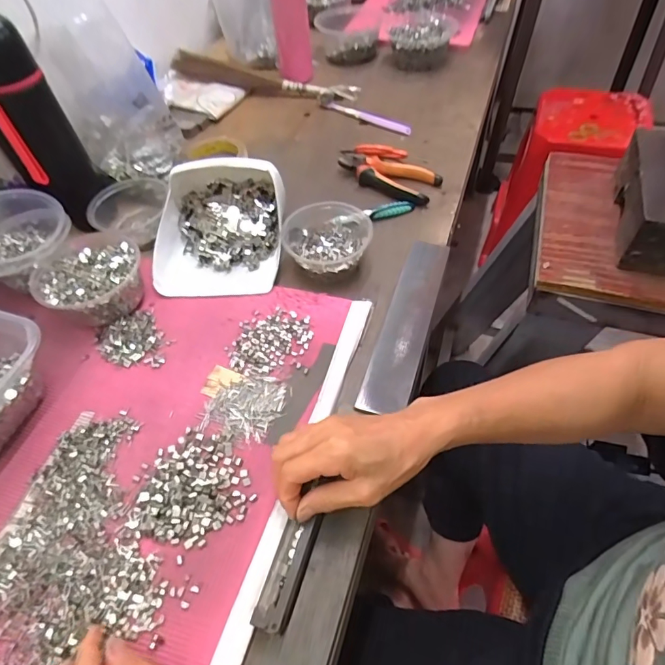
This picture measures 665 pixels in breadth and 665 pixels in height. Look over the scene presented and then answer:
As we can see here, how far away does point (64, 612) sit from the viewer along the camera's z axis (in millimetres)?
349

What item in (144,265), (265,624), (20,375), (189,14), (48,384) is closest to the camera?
(265,624)

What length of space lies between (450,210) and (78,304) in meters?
0.47

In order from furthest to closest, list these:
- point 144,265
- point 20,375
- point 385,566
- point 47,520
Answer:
point 385,566, point 144,265, point 20,375, point 47,520

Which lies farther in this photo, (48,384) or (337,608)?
(48,384)

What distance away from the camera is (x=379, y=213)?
2.020 feet

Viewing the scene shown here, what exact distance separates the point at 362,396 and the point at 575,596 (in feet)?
0.88

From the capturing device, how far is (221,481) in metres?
0.41

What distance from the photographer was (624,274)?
0.58m

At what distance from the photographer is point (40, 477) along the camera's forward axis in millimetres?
418

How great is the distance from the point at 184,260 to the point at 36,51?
0.31 meters

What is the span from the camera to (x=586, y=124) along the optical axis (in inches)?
45.65

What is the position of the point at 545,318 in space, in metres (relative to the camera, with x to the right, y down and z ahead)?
(0.293, -0.019, 0.627)

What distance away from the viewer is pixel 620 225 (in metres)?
0.60

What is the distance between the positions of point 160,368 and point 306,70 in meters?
0.68

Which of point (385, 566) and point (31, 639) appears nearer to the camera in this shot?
point (31, 639)

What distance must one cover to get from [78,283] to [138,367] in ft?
0.38

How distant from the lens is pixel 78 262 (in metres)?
0.53

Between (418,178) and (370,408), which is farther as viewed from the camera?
(418,178)

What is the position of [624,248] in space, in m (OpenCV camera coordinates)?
(0.375, -0.108, 0.586)

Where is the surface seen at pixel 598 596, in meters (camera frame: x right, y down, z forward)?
(0.232, 0.231, 0.400)

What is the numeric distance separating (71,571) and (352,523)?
23.0cm

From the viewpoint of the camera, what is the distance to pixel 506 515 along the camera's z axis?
56.3 centimetres
